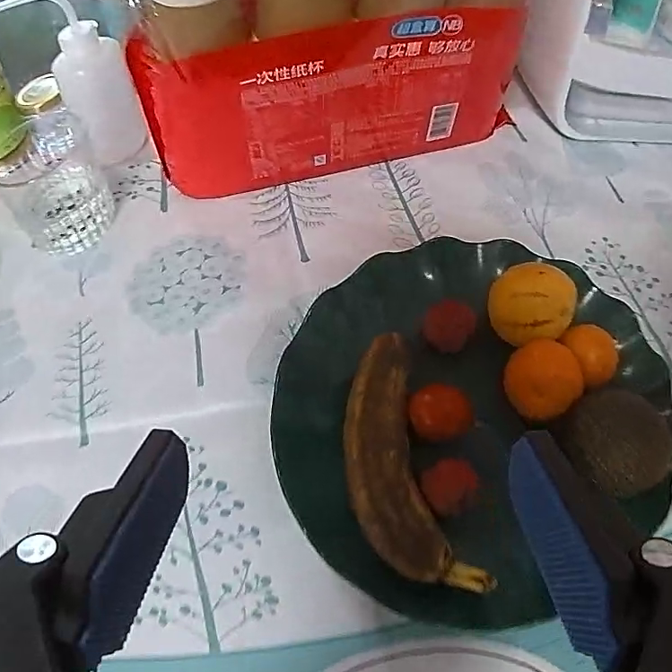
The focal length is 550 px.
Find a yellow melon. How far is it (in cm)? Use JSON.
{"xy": [532, 303], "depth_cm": 29.9}
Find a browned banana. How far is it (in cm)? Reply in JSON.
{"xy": [391, 461], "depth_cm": 26.6}
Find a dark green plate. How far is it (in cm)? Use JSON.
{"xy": [301, 371], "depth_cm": 30.8}
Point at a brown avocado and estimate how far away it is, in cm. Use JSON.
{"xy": [619, 440], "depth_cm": 24.6}
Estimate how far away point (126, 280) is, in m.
0.377
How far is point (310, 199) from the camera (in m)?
0.416
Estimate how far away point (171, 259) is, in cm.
38.7
